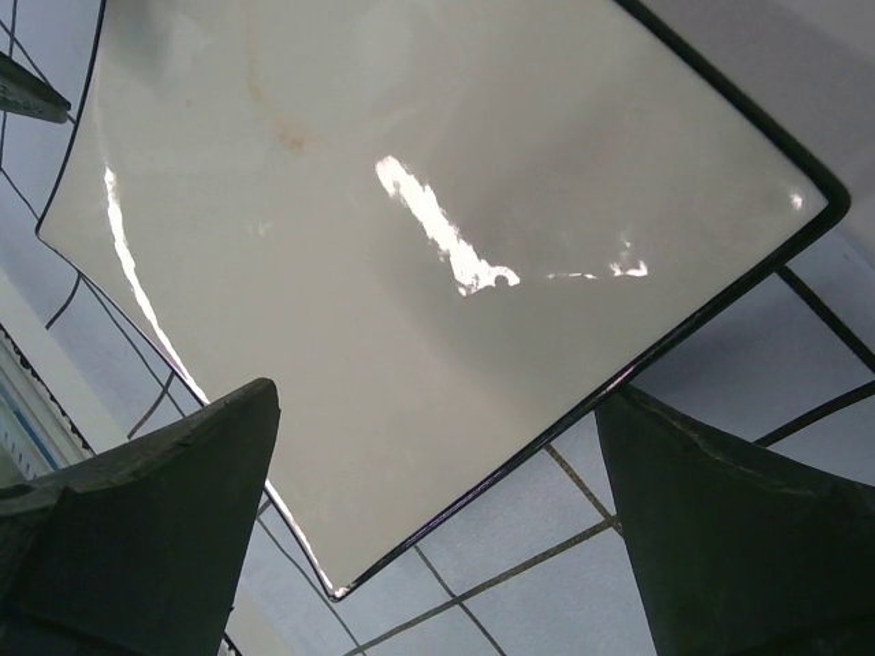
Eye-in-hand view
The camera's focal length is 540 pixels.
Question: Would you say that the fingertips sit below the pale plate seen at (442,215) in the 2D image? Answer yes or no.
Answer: yes

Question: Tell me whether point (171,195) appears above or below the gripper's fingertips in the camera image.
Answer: above

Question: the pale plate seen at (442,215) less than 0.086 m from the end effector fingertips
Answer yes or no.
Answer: yes

